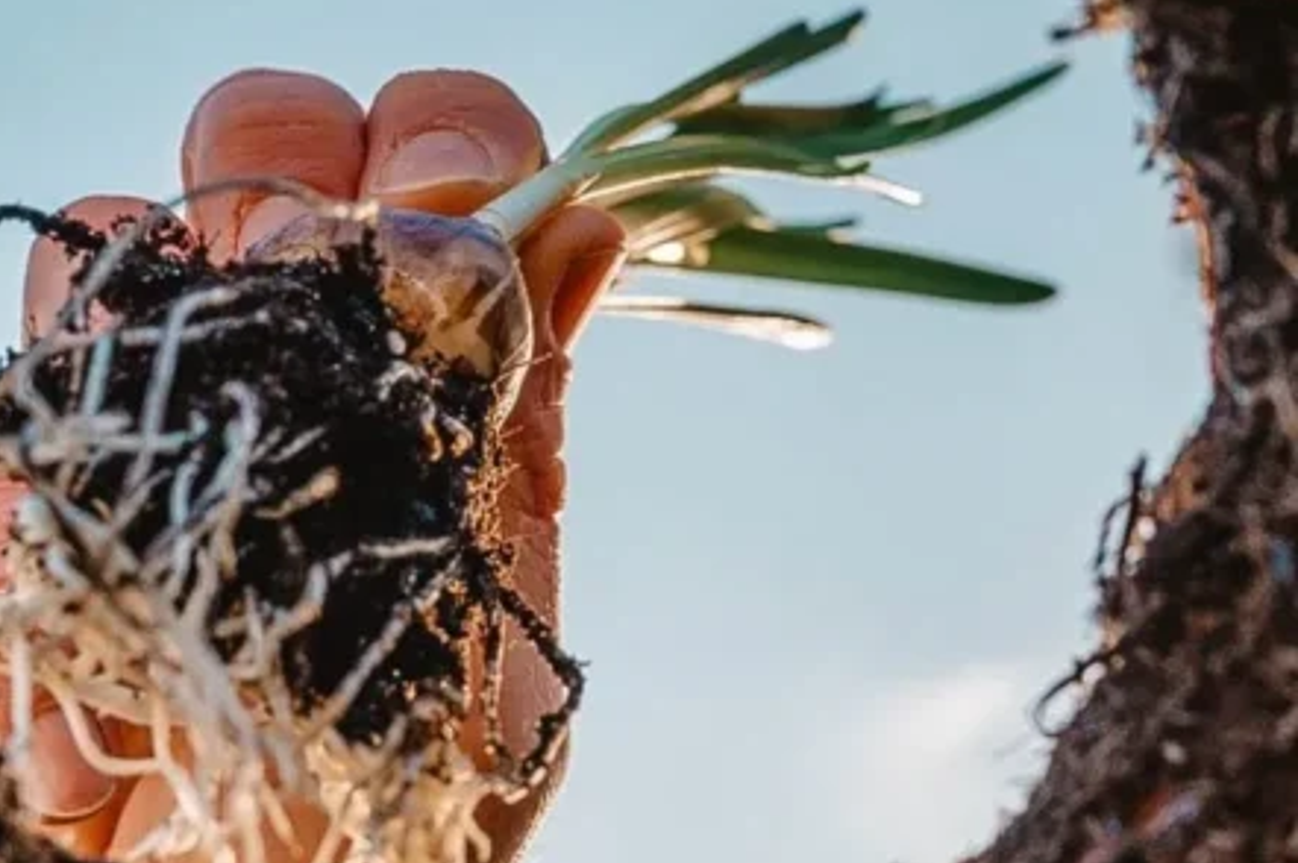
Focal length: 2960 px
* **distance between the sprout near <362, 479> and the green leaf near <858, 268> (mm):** 87
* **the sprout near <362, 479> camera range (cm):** 34.7
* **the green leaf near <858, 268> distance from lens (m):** 0.400
